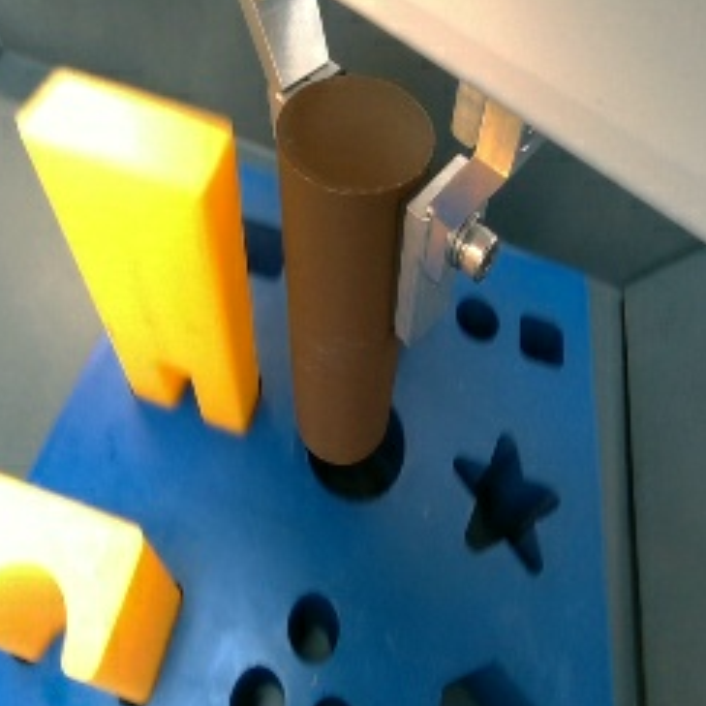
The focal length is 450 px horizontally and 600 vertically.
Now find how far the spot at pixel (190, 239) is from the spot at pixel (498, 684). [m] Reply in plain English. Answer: In the real scene, the spot at pixel (498, 684) and the spot at pixel (190, 239) are separated by 0.16 meters, point to point.
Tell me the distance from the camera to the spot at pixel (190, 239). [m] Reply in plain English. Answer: The spot at pixel (190, 239) is at a depth of 0.12 meters.
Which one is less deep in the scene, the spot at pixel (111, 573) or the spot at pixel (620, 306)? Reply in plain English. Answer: Between the spot at pixel (111, 573) and the spot at pixel (620, 306), the one that comes first in depth is the spot at pixel (111, 573).
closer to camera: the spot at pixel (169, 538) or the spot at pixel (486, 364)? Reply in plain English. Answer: Measured from the camera, the closer of the spot at pixel (169, 538) and the spot at pixel (486, 364) is the spot at pixel (169, 538).
